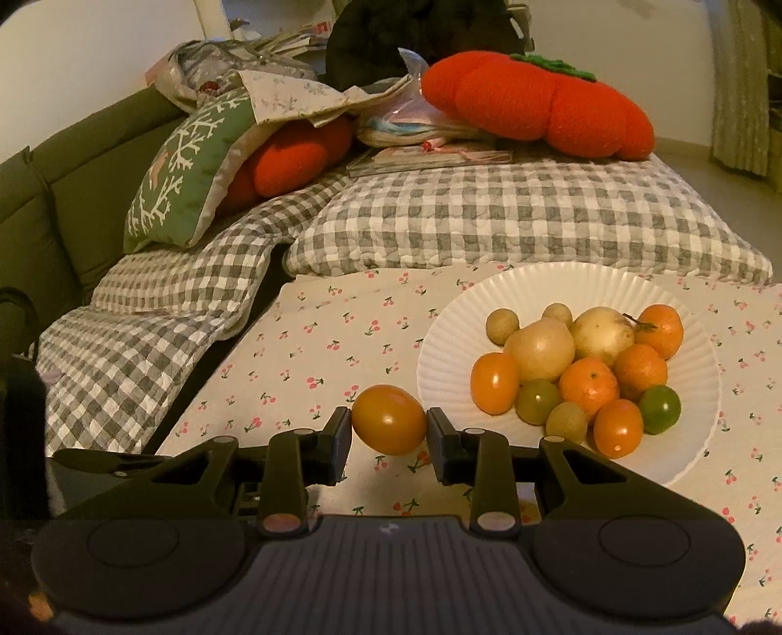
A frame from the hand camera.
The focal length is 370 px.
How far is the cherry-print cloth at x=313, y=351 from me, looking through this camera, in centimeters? 34.3 cm
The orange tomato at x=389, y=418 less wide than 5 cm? Yes
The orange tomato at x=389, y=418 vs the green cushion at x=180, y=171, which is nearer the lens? The orange tomato
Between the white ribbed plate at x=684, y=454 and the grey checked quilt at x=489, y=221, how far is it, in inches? 11.4 in
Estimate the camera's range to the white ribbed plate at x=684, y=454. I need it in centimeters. 13.7 cm
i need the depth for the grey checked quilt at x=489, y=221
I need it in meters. 0.356 m
